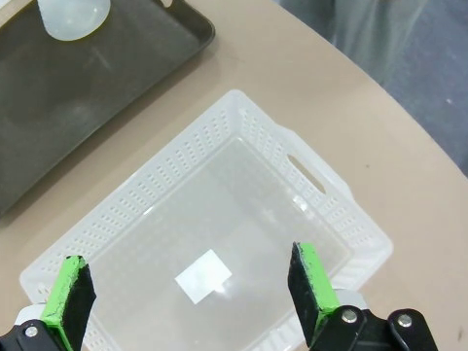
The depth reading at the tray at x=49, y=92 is 45.8 cm.
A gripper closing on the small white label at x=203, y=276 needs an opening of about 5.1 cm.
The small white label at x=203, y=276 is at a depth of 36.3 cm.
